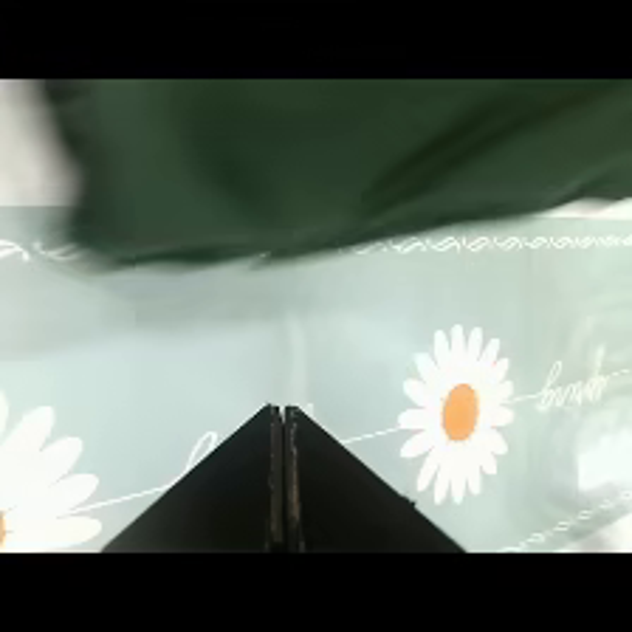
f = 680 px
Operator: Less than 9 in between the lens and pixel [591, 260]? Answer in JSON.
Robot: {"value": false}
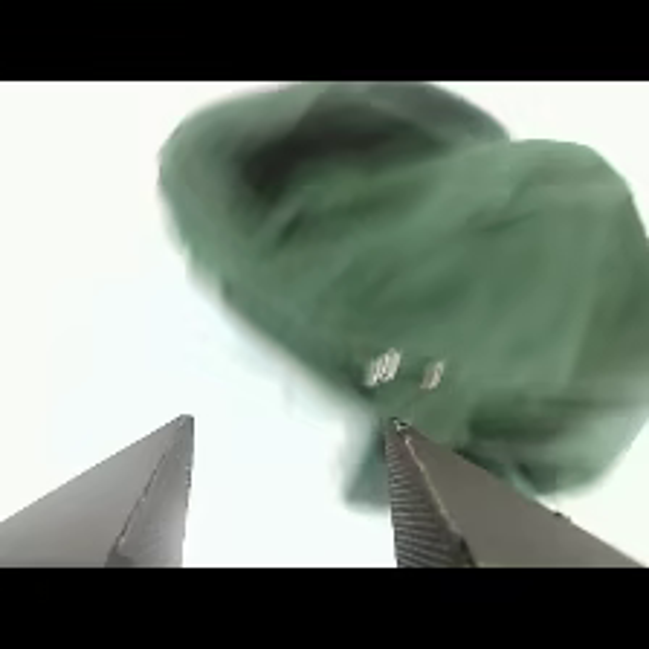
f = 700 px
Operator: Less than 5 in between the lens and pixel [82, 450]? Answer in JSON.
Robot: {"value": false}
